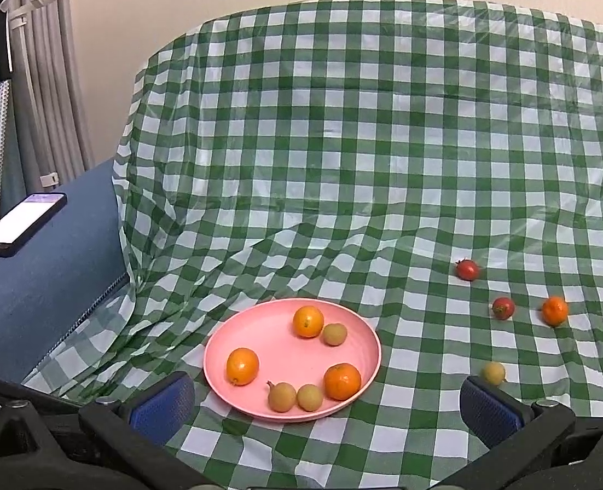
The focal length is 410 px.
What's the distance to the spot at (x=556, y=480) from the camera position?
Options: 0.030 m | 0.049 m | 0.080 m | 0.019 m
0.049 m
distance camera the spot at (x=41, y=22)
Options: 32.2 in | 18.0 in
32.2 in
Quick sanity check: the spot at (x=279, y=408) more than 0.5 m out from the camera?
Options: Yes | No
No
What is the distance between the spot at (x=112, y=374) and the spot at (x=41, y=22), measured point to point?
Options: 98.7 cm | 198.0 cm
98.7 cm
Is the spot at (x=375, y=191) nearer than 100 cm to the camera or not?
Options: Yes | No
Yes
